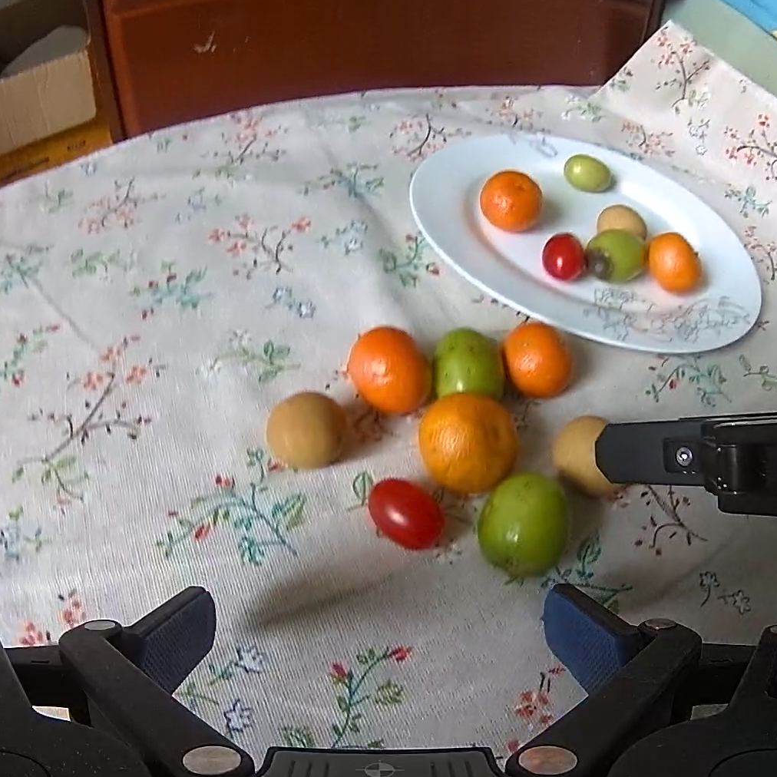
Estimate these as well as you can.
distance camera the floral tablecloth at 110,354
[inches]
9.0

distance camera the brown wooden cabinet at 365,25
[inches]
12.3

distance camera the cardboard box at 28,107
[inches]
13.9

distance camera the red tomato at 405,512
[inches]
6.9

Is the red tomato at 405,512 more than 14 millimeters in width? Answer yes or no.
Yes.

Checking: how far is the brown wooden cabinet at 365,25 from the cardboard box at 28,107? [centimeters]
29.4

